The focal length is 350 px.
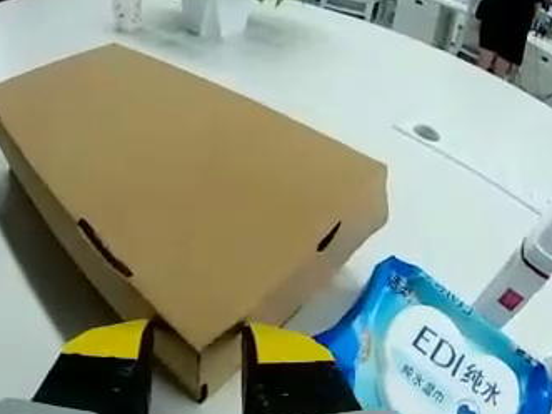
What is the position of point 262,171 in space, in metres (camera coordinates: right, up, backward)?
(-0.007, 0.018, -0.178)

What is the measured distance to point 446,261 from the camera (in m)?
0.288

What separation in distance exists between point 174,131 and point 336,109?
1.043 ft

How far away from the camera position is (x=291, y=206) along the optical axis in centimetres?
16.3

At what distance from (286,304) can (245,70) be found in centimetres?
45.5

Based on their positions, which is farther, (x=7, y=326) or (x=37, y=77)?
(x=37, y=77)

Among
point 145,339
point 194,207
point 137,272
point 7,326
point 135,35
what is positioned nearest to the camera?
point 145,339

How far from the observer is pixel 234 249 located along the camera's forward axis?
0.140m

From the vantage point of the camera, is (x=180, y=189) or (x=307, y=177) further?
(x=307, y=177)

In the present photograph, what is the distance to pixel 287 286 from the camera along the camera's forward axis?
0.139 meters

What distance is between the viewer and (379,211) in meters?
0.212

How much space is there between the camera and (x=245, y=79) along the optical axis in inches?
19.56

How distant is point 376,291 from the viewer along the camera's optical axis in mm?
209

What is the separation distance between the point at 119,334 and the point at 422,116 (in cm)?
51.7

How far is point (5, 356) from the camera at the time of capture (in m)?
0.159

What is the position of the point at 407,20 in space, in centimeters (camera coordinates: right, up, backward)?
(123.5, 153.1, -262.5)

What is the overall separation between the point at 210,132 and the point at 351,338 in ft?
0.455

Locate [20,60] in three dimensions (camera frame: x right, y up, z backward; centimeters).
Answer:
(-45.5, 26.0, -47.4)

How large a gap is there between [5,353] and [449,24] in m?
3.493

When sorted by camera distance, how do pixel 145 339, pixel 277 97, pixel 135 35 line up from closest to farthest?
1. pixel 145 339
2. pixel 277 97
3. pixel 135 35

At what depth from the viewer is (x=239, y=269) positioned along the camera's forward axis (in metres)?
0.133

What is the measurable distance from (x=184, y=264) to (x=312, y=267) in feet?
0.186

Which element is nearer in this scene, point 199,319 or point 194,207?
point 199,319
